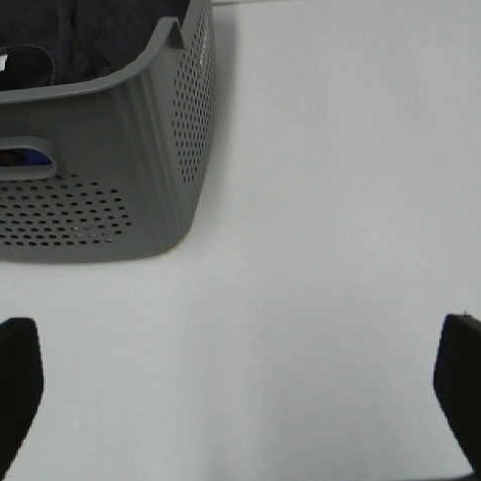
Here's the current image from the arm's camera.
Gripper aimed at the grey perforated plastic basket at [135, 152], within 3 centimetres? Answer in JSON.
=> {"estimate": false}
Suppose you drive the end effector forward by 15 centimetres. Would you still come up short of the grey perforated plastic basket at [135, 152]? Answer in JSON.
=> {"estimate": true}
